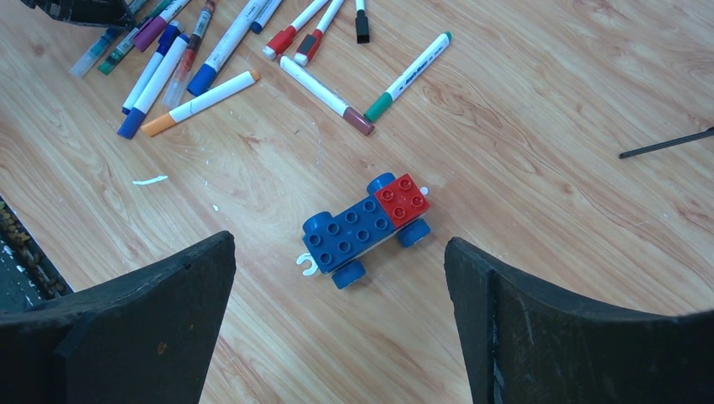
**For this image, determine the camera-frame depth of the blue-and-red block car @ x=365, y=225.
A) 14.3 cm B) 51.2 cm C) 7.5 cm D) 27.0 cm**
D)

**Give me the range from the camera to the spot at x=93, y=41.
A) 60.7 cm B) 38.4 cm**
B)

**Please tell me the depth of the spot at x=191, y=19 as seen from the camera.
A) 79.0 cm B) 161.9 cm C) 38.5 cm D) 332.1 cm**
C)

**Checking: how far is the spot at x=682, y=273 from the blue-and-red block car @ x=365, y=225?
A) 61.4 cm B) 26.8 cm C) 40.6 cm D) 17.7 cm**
B)

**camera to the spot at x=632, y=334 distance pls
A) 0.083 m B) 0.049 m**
B)

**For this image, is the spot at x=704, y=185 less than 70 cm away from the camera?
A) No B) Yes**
B)

